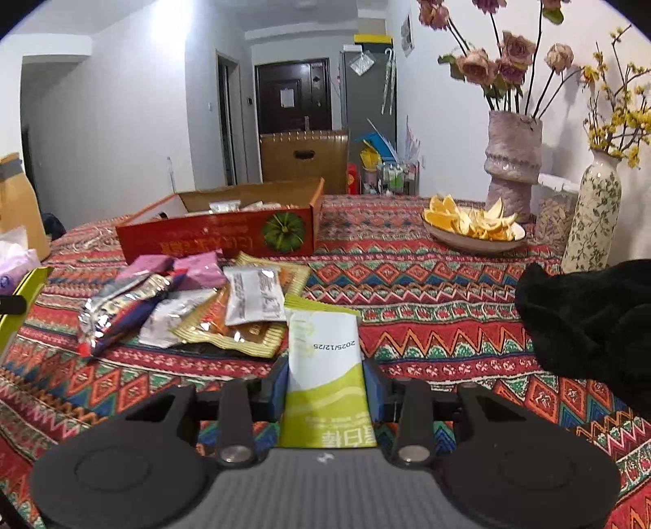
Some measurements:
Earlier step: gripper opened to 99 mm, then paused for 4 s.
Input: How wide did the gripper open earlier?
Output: The gripper opened to 99 mm.
Input: i need the depth for the spot at (306, 54)
I need it in feet. Roughly is fine.
Output: 12 feet
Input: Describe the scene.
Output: A gripper holds a green-and-white packet over a table with a colourful patterned cloth. On the table are other snack packets, a red cardboard box, a plate of orange-yellow wedges, two vases of flowers and a black cloth. Behind it are white walls and a dark door.
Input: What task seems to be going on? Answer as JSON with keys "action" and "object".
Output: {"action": "picking up or moving", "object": "green-and-white packet"}
Input: Nearer to camera: the spot at (500, 370), or the green-and-white snack packet located at (326, 366)?
Output: the green-and-white snack packet located at (326, 366)
Input: What depth would a depth sensor at the camera report for the spot at (275, 138)? I need it in feet. Roughly is fine.
Output: 4 feet
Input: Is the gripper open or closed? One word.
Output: Closed
Input: Range to the spot at (278, 118)? I need it in feet. Roughly is fine.
Output: 14 feet
